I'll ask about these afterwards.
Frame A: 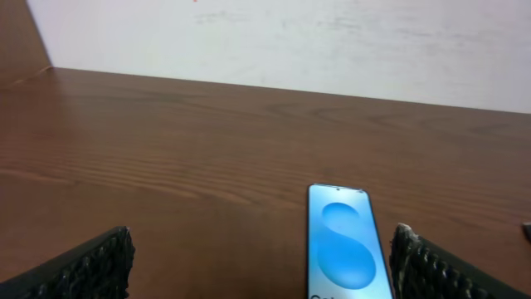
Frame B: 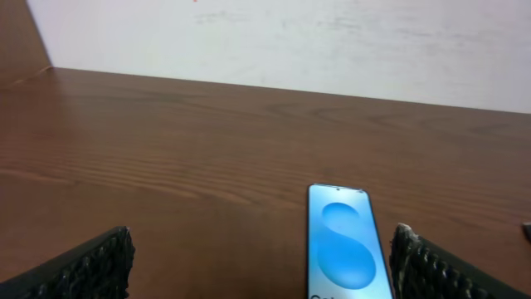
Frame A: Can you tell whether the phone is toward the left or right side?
right
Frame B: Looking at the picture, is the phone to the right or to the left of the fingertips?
right
